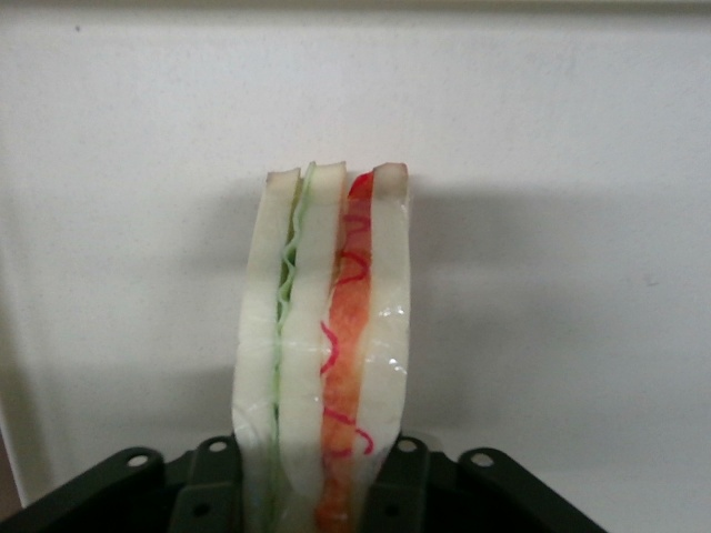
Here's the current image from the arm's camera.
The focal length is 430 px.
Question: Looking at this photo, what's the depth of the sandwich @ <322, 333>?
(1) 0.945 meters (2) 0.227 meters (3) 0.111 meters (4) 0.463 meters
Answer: (3)

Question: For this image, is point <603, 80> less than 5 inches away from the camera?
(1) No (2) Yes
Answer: (1)

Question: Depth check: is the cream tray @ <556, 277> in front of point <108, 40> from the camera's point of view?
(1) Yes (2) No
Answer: (2)

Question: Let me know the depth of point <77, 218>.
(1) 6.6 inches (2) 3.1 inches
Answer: (1)

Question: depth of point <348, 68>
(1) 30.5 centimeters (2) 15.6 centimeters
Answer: (2)

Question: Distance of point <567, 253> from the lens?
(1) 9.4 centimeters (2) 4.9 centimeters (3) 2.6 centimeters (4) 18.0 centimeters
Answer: (4)

